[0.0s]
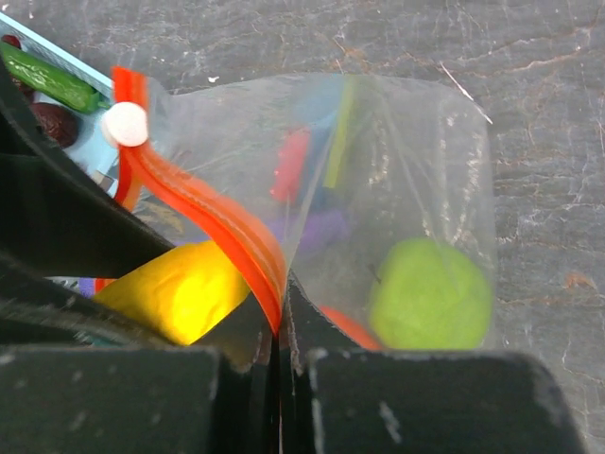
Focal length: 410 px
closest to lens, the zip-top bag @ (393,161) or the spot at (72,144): the zip-top bag @ (393,161)
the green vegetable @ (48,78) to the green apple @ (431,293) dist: 0.401 m
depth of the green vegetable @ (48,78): 0.386 m
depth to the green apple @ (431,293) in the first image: 0.287 m
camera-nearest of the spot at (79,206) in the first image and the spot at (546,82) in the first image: the spot at (79,206) in the first image
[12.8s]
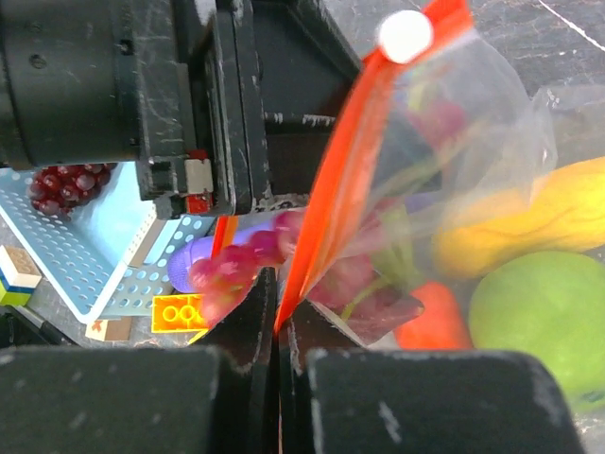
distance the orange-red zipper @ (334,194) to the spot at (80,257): 0.385 m
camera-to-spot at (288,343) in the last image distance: 0.081 m
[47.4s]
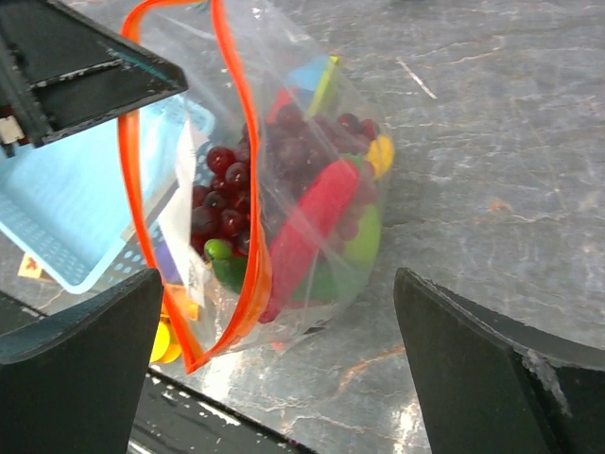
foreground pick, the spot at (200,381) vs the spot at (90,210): the spot at (200,381)
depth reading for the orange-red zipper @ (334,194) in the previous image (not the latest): 0.119 m
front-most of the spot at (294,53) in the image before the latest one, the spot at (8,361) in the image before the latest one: the spot at (8,361) in the image before the latest one
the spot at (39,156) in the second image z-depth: 0.119 m
